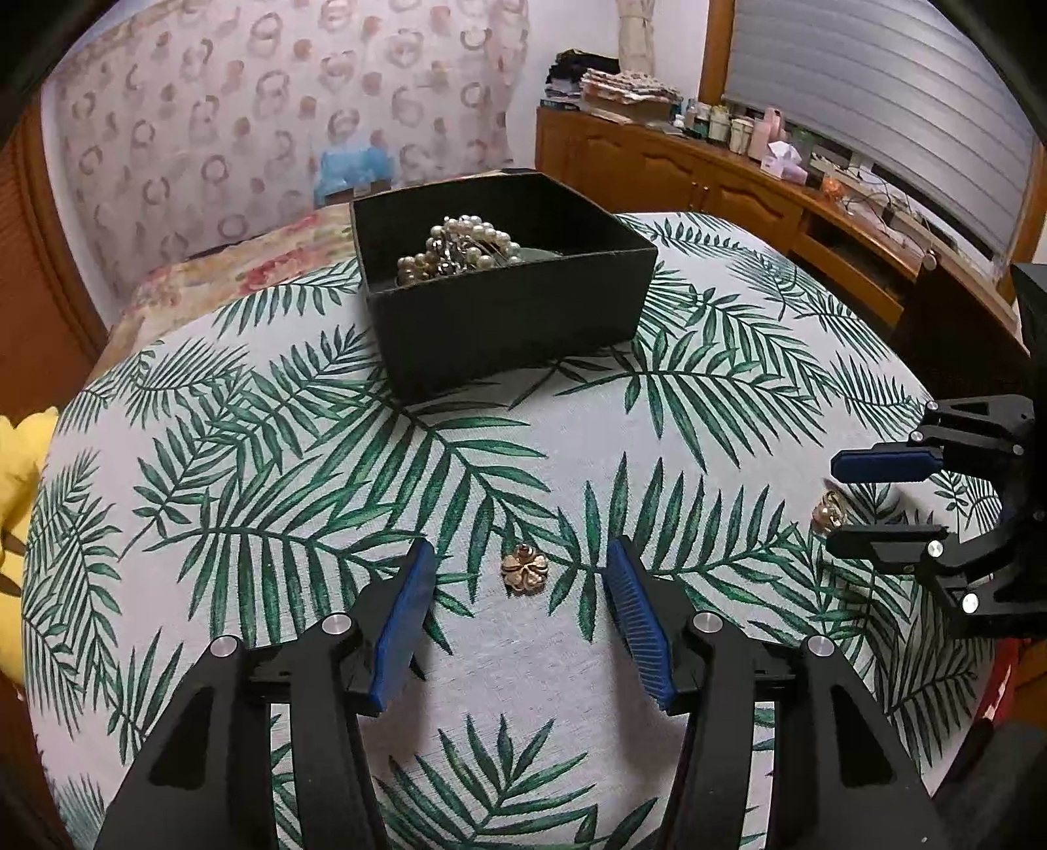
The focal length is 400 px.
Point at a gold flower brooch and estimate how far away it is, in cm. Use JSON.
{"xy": [524, 571], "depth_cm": 12.9}
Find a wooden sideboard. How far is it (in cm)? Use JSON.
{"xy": [688, 170], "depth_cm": 110.0}
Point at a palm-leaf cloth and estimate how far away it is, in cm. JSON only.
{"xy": [655, 458], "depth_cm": 16.1}
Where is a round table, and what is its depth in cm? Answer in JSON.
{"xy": [197, 458], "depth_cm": 14.9}
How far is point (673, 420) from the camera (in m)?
0.17
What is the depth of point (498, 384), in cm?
18.2
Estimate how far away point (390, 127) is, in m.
1.38
